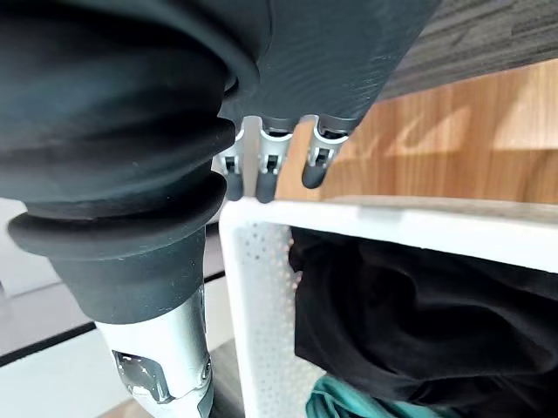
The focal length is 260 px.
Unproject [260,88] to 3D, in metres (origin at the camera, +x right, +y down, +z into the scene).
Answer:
(-0.003, -0.040, 0.079)

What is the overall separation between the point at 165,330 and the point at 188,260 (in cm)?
2.4

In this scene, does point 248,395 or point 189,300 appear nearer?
point 189,300

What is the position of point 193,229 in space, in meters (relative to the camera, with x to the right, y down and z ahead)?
(-0.019, 0.002, 0.066)

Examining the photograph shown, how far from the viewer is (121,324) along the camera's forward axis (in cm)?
7.5

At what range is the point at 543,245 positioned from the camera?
82 millimetres

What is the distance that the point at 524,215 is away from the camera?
0.303 feet

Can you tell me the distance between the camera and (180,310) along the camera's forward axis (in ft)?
0.26

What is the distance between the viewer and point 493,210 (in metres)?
0.10

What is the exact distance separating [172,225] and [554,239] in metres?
0.11

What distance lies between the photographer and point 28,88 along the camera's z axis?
37 millimetres

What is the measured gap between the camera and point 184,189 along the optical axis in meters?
0.06

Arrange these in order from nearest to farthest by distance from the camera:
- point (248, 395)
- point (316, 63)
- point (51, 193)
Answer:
point (51, 193)
point (316, 63)
point (248, 395)

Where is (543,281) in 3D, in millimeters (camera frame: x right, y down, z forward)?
(112, 25, 107)

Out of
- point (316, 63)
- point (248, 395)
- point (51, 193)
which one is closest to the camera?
point (51, 193)

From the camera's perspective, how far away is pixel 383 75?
7.5 cm

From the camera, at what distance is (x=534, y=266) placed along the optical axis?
0.09 m

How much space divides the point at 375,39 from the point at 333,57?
0.01 metres

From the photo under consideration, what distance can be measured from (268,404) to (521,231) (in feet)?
0.98

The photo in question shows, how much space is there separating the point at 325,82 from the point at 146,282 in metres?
0.07

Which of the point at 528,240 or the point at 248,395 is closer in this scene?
the point at 528,240

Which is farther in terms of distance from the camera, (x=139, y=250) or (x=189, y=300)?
(x=189, y=300)
